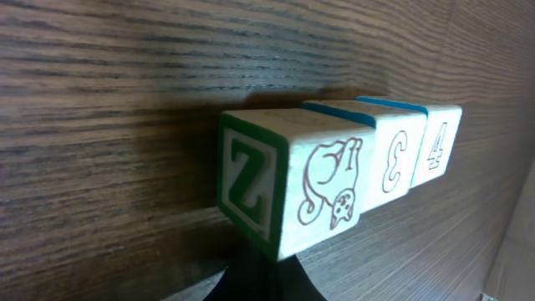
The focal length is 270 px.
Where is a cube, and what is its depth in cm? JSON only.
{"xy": [292, 176], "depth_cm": 5.5}
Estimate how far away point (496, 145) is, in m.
0.28
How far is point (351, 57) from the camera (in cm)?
10.3
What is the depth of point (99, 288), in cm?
6.9
